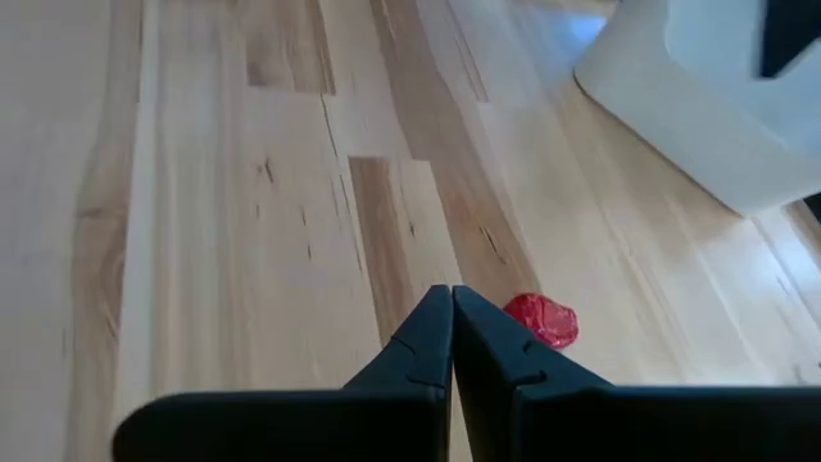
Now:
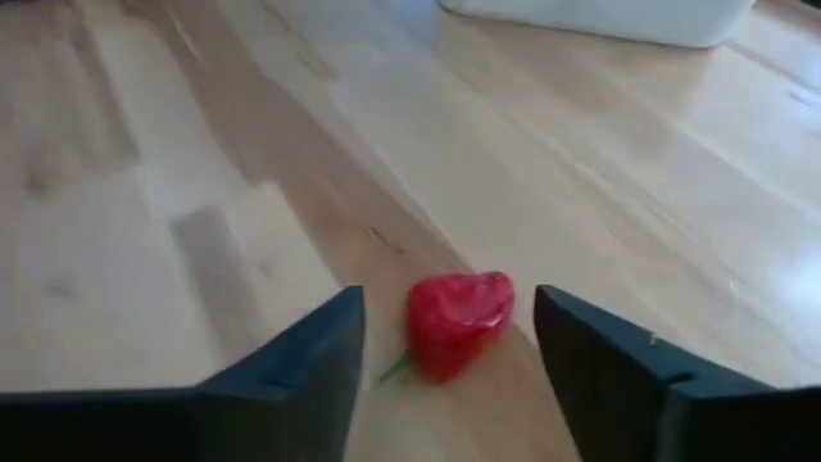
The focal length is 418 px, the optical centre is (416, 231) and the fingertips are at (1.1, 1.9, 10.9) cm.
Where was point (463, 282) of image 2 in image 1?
[552, 306]
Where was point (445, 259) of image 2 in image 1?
[529, 279]
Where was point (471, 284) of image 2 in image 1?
[555, 309]
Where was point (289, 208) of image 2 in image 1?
[435, 187]
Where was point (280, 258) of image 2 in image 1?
[423, 224]
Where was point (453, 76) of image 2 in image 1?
[568, 145]
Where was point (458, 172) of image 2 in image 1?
[552, 221]
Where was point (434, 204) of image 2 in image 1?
[531, 236]
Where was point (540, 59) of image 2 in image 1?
[630, 164]
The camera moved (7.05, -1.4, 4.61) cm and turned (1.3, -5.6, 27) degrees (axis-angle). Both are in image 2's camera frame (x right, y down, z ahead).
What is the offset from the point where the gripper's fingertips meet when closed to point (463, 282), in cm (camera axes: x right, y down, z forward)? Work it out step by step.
Match in image 1: (552, 306)
Lens distortion: small
Without the rotation = (552, 306) rotated by (-1.3, 5.6, -27) degrees = (620, 236)
Shift in x = 620 - 463 = 157 px
Pixels from centre = 620 - 416 = 204 px
Depth = (focal length × move right - pixels from centre × move ahead) / shift = (418 × 7.05 - 204 × 4.61) / 157 = (2946.9 - 940.44) / 157 = 2006.46 / 157 = 12.8 cm
Right of the camera = (x - centre x) × depth / focal length = (463 - 416) × 12.8 / 418 = 1.4 cm
Down from the camera = (y - centre y) × depth / focal length = (282 - 231) × 12.8 / 418 = 1.6 cm
Offset = (right, down, depth) - fingertips = (1.4, 1.6, 12.8) - (1.1, 1.9, 10.9) = (0.3, -0.3, 1.9) cm
Is that point where the fingertips would close? no
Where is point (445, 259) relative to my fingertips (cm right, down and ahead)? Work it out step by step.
Match in image 1: (529, 279)
Lens distortion: small
Without the rotation = (529, 279) rotated by (-1.3, 5.6, -27) degrees = (585, 222)
Shift in x = 585 - 445 = 140 px
Pixels from centre = 585 - 416 = 169 px
Depth = (focal length × move right - pixels from centre × move ahead) / shift = (418 × 7.05 - 169 × 4.61) / 140 = (2946.9 - 779.09) / 140 = 2167.81 / 140 = 15.5 cm
Right of the camera = (x - centre x) × depth / focal length = (445 - 416) × 15.5 / 418 = 1.1 cm
Down from the camera = (y - centre y) × depth / focal length = (259 - 231) × 15.5 / 418 = 1.0 cm
Offset = (right, down, depth) - fingertips = (1.1, 1.0, 15.5) - (1.1, 1.9, 10.9) = (0.0, -0.9, 4.6) cm
Is that point where the fingertips would close? no
